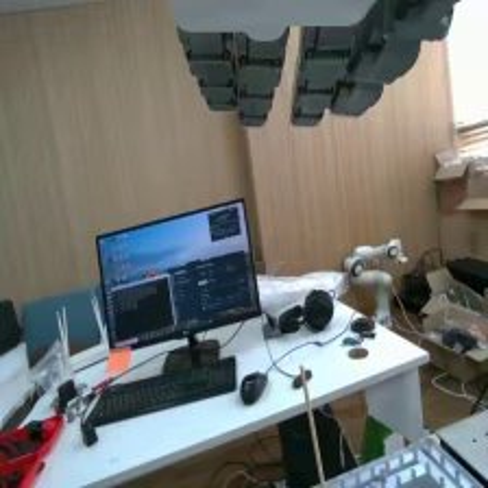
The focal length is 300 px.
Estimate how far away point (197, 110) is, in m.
2.757
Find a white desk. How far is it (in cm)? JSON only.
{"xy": [332, 364], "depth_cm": 87.3}
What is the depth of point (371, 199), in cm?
294.0
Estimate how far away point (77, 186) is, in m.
2.571
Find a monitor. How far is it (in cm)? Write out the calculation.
Location: (181, 273)
Edge pixels: (104, 294), (252, 257)
Size in pixels = sqrt((252 - 104)**2 + (294 - 257)**2) = 153 px
True size ~ 54.1 cm
Distance from the camera = focal length * true size / size in pixels = 300 * 54.1 / 153 = 106.1 cm
